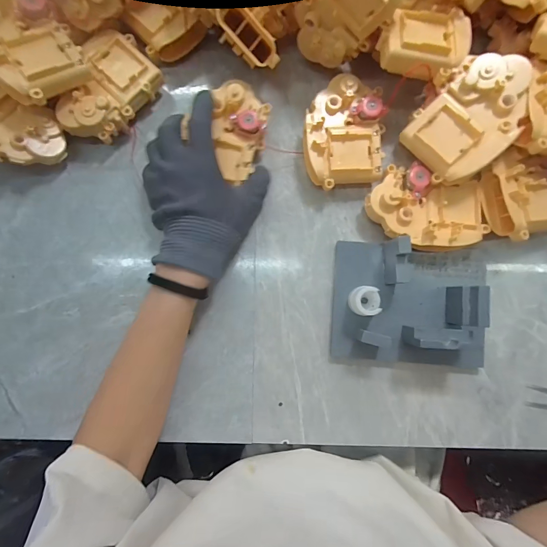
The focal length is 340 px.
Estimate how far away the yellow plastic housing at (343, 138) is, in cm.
31.4
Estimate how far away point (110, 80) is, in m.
0.303
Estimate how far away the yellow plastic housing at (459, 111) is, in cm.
27.8
